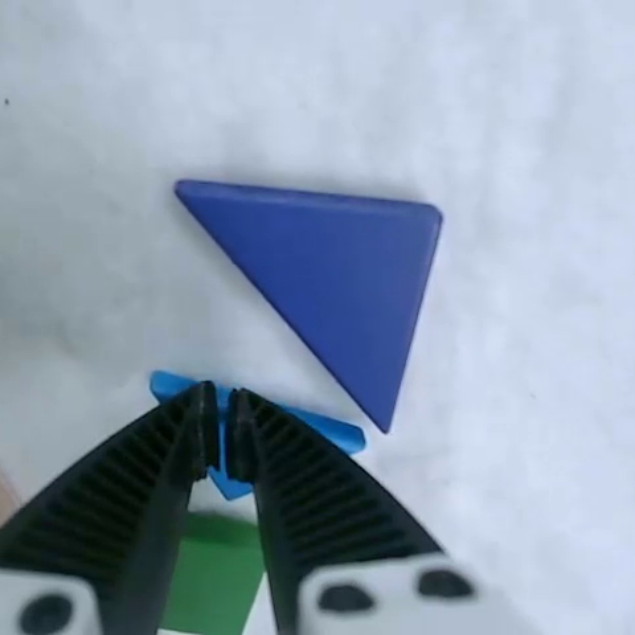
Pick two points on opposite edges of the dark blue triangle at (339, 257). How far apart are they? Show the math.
Actual span ≈ 2.9 cm
Edge pixels: (277, 312), (404, 201)
Span in the image = √((404 − 277)² + (312 − 201)²) = 169 px
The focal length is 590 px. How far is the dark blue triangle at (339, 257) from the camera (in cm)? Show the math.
Distance = focal length × actual span / span in the image = 590 × 2.9 / 169 = 10.1 cm
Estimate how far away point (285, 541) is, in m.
0.09
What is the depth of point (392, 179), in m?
0.10
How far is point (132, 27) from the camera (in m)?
0.10
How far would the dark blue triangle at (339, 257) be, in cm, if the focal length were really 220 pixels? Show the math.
Distance = focal length × actual span / span in the image = 220 × 2.9 / 169 = 3.8 cm
